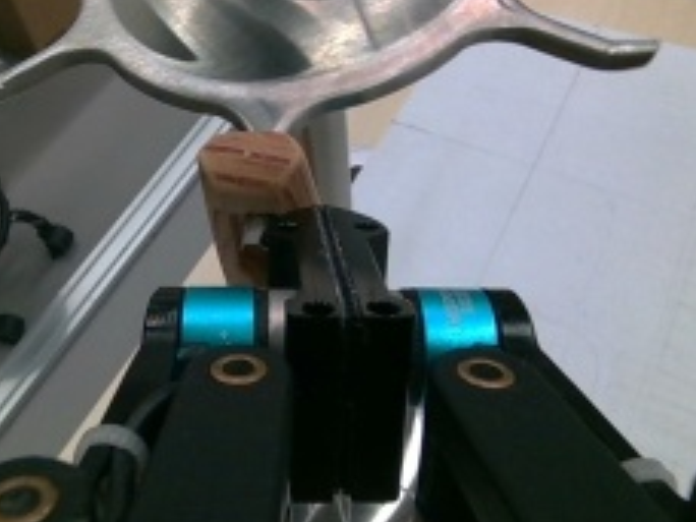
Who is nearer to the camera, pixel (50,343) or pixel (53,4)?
Pixel (50,343)

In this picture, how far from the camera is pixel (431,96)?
63.7 cm

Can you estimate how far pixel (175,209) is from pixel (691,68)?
98.7 cm

